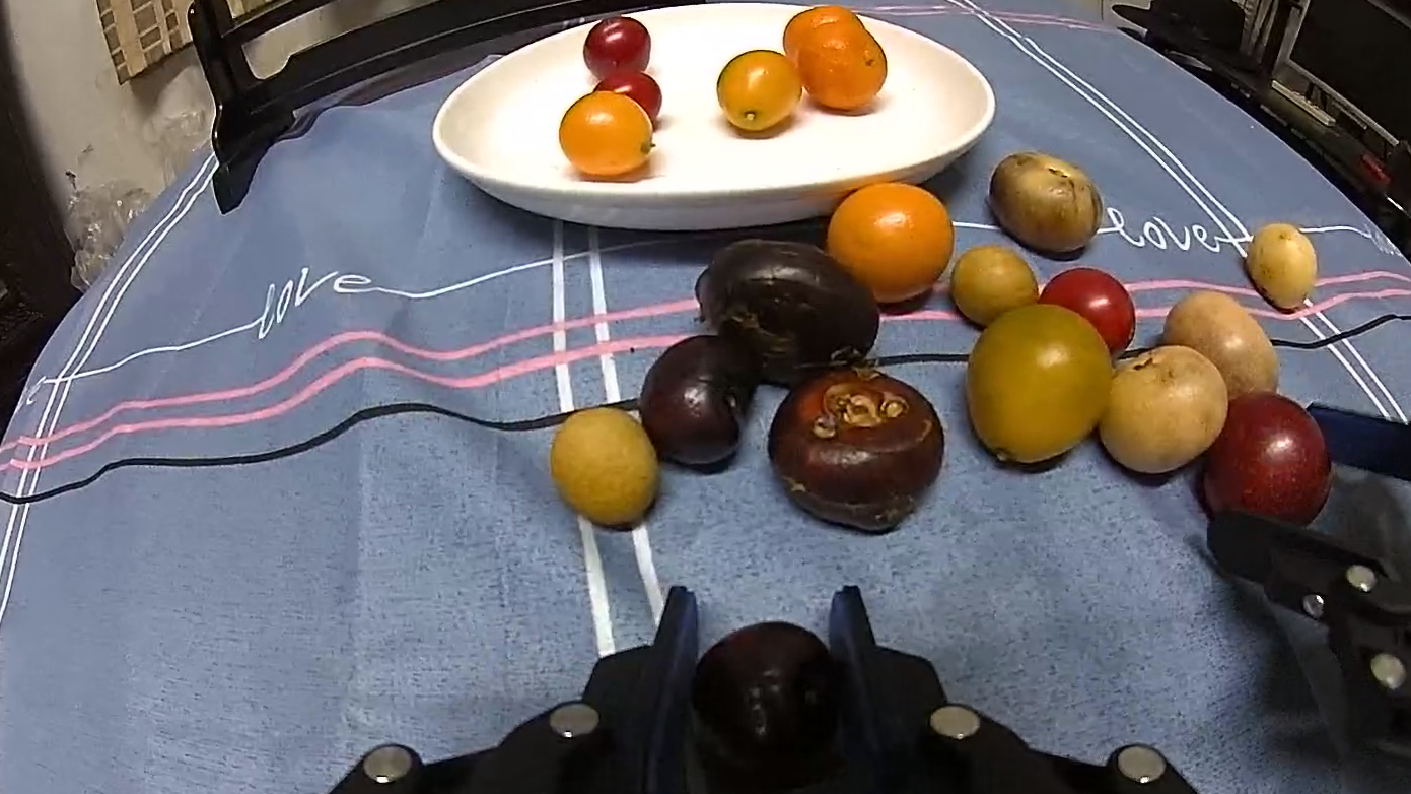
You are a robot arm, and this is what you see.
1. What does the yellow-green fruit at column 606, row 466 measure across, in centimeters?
2.5 centimetres.
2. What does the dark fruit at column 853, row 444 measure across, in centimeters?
3.9 centimetres.
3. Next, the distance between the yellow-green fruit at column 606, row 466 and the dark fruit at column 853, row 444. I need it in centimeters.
5.5 centimetres.
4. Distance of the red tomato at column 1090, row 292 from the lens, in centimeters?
16.6 centimetres.
